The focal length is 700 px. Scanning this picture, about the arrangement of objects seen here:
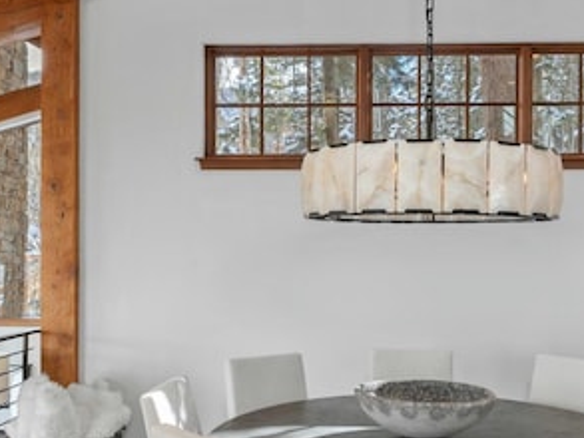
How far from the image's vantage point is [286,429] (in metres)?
2.44

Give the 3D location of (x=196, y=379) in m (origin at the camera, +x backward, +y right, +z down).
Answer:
(-4.15, -0.57, 0.96)

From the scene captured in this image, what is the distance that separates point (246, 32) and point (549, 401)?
2.68 m

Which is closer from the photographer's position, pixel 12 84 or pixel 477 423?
pixel 477 423

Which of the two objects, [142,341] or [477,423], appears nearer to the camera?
[477,423]

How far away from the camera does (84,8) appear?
4359mm

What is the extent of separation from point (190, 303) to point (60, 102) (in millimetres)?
1407

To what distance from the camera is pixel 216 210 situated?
4.20 m

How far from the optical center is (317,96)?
4.27 m

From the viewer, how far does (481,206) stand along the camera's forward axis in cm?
208

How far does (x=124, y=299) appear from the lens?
4.22 m

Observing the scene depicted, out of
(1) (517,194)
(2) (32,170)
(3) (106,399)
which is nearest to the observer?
(1) (517,194)

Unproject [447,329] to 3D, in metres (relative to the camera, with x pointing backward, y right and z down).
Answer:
(-4.03, 0.91, 0.65)

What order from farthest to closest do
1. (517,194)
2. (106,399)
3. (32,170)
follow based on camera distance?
(32,170)
(106,399)
(517,194)

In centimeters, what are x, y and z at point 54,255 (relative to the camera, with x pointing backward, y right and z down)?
(-419, -139, 23)

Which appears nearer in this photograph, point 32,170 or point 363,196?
point 363,196

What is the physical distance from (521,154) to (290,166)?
2.16m

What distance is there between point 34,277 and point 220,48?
329cm

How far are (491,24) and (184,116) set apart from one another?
1886 millimetres

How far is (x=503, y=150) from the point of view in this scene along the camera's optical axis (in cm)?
210

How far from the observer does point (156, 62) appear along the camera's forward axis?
430 cm

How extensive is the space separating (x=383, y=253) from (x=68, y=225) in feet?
6.10

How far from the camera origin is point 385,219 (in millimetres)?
2329
